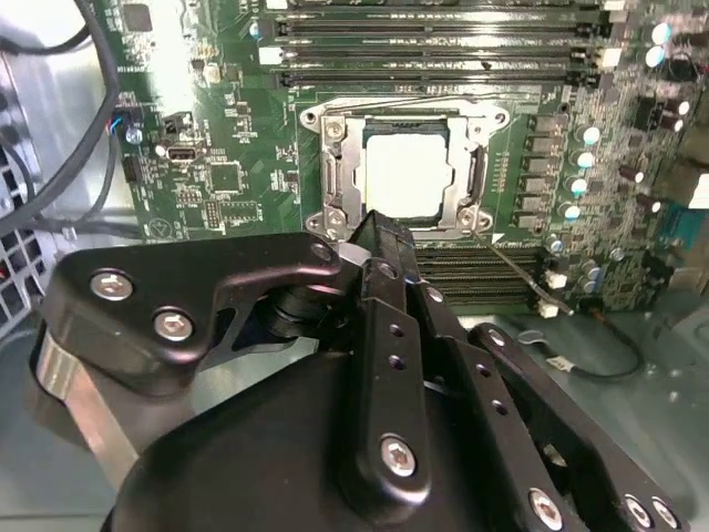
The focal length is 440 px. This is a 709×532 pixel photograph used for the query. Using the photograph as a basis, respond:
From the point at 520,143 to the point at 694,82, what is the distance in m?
0.086

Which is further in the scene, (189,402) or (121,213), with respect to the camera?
(121,213)

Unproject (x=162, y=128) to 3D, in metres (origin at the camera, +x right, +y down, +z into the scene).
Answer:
(-0.095, -0.067, 0.218)

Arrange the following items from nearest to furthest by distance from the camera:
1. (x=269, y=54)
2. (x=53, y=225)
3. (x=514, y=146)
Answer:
(x=269, y=54)
(x=514, y=146)
(x=53, y=225)

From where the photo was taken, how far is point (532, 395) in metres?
0.106

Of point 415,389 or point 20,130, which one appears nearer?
point 415,389

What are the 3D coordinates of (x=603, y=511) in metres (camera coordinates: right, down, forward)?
(0.048, 0.047, 0.082)

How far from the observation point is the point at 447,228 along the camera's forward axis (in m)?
0.242

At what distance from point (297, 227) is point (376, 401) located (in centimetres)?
18.2

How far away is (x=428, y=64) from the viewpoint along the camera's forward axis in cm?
20.6

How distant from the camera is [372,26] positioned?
19.6 centimetres

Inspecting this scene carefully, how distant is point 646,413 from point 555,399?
0.459 feet

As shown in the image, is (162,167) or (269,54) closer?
(269,54)

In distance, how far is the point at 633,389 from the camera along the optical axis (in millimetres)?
221

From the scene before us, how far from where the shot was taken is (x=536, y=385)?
10.9 centimetres

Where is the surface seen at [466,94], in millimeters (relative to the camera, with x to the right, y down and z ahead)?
(56, -82, 213)

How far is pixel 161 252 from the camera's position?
0.277 ft

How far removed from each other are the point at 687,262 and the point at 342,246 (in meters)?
0.218

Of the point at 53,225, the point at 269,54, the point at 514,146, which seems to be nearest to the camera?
the point at 269,54

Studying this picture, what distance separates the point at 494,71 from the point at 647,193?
11.3cm

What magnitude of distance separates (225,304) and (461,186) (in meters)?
0.169

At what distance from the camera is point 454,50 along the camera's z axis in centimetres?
20.3

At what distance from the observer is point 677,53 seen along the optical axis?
0.206 metres
